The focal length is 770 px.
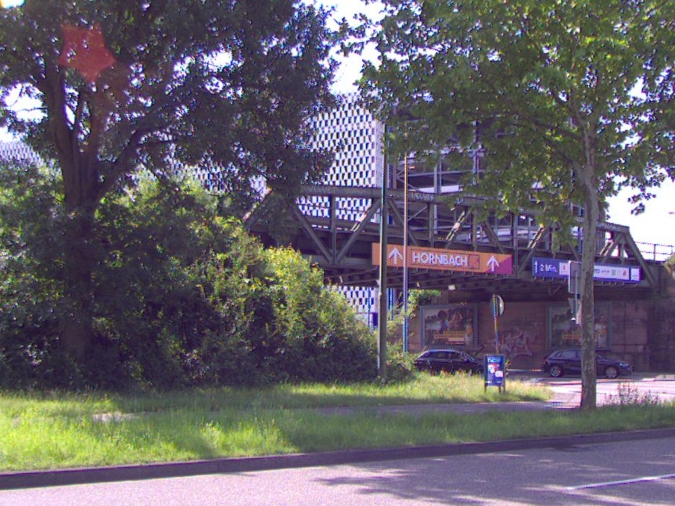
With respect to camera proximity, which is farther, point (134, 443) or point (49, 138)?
point (49, 138)

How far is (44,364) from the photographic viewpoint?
1988cm

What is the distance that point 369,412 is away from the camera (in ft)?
46.8

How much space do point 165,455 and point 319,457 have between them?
2.16 m

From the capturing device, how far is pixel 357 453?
1066 cm

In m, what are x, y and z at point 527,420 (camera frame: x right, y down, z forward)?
(3.32, 2.83, 13.45)

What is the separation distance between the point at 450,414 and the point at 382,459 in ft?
16.5

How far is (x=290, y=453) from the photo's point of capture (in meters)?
10.1

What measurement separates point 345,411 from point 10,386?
370 inches

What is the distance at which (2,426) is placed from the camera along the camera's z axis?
10.1 metres

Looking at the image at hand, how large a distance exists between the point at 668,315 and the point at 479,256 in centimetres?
1473

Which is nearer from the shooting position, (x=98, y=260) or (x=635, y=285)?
(x=98, y=260)

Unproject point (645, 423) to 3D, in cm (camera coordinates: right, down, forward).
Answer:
(572, 305, 1436)

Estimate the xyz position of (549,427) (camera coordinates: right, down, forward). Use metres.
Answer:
(3.61, 2.87, 13.11)

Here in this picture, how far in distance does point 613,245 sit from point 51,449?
4341 centimetres

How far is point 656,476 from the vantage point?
890 cm

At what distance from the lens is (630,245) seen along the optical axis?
4765 cm

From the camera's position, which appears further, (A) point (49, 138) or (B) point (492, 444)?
(A) point (49, 138)

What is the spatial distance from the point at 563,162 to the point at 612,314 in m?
32.0

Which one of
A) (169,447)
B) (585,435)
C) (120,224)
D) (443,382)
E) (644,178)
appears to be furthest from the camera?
(443,382)

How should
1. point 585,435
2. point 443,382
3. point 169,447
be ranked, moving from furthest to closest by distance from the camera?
point 443,382, point 585,435, point 169,447

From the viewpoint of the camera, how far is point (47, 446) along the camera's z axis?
903 cm

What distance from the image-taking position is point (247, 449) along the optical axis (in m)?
10.0
